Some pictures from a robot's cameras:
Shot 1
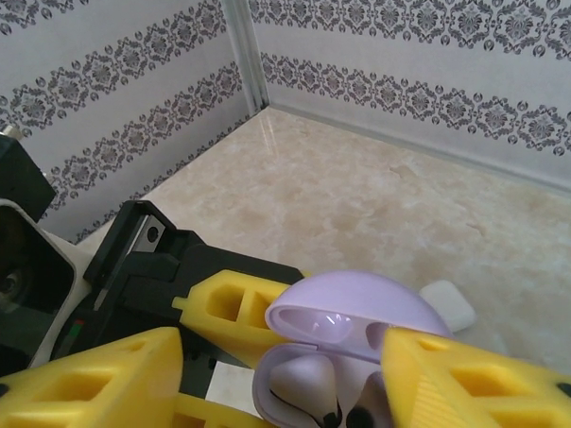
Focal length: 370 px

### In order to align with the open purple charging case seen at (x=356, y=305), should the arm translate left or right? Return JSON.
{"estimate": "right"}

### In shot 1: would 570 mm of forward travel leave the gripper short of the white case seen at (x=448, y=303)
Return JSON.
{"estimate": false}

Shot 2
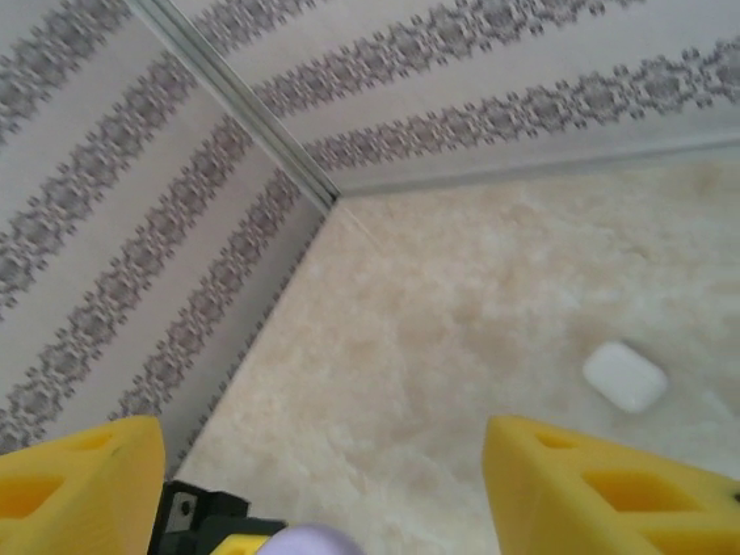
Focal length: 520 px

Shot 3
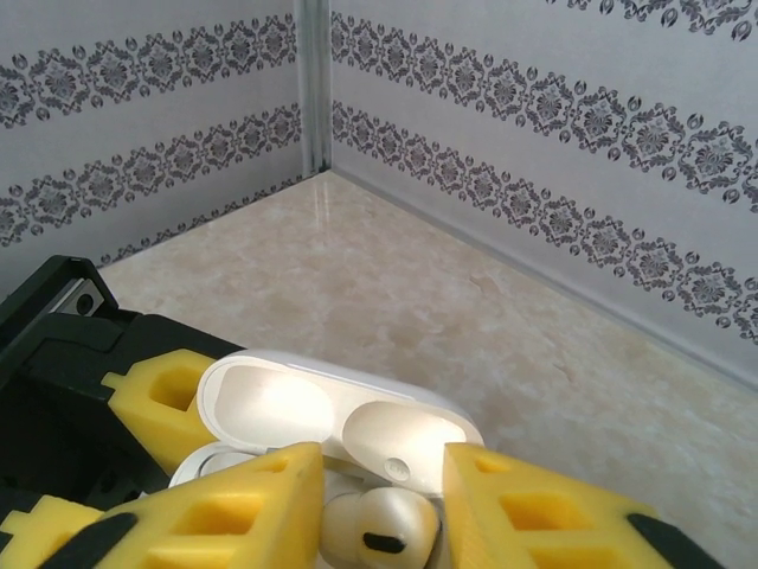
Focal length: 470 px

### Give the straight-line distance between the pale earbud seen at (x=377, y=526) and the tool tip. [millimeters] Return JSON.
{"estimate_mm": 12}

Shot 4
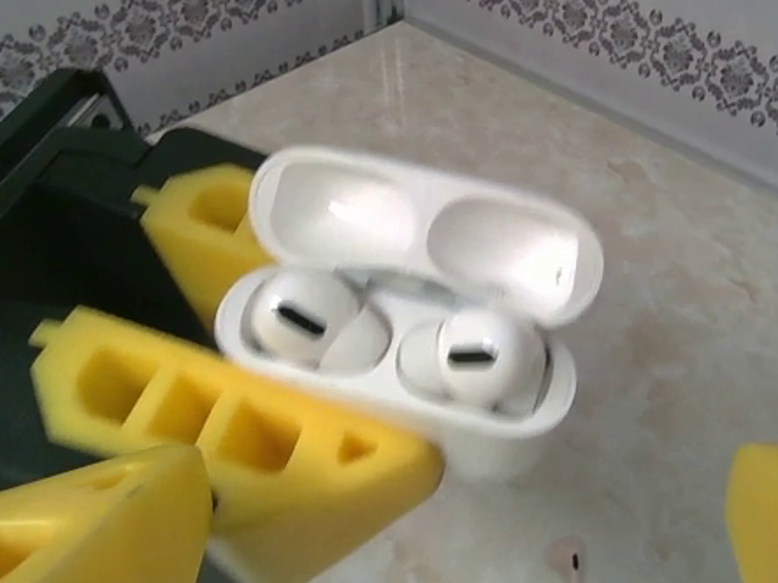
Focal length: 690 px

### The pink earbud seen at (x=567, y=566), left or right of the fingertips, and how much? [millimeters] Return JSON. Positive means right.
{"right_mm": 57}

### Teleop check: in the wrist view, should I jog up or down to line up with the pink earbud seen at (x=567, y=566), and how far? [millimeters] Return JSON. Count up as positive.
{"up_mm": -260}

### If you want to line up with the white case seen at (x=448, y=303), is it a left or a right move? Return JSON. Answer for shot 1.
{"estimate": "right"}

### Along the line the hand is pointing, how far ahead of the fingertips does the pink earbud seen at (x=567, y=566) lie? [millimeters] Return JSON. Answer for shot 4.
{"estimate_mm": 185}

